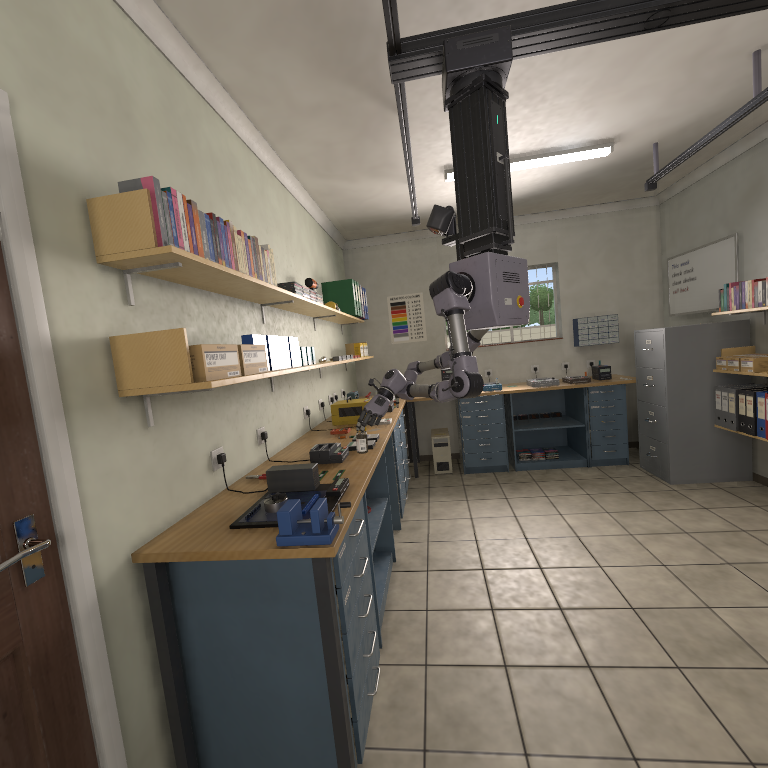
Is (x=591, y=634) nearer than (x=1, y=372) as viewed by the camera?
No

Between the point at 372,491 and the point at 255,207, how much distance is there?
1.852 m

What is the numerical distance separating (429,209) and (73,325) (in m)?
3.285

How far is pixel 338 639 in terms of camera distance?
42.38 inches

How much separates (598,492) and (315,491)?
2.745 metres

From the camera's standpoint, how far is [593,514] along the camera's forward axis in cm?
278.1

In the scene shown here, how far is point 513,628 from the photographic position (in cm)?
176.8

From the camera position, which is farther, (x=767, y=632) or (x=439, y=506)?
(x=439, y=506)

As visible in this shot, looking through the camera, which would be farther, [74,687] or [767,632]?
[767,632]

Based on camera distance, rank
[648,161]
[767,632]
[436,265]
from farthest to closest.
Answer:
[436,265]
[648,161]
[767,632]

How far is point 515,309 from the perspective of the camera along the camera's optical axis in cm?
139.2

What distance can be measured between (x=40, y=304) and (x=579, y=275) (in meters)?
4.494

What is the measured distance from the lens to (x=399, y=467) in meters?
2.944

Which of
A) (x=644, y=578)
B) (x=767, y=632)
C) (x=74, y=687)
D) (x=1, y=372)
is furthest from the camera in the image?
(x=644, y=578)

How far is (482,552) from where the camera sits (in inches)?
95.74

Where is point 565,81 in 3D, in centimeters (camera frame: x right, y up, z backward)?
(95.9, 159.9, -197.1)

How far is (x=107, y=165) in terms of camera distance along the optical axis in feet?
3.758

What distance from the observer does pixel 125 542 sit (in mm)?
1087

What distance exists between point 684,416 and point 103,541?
3853mm

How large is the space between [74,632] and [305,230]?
2845 mm

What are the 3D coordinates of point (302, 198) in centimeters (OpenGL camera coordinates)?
(-65.0, 147.9, -297.4)

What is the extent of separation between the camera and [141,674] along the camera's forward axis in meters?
1.100

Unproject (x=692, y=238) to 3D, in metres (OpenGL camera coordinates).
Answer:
(2.903, 1.369, -3.510)
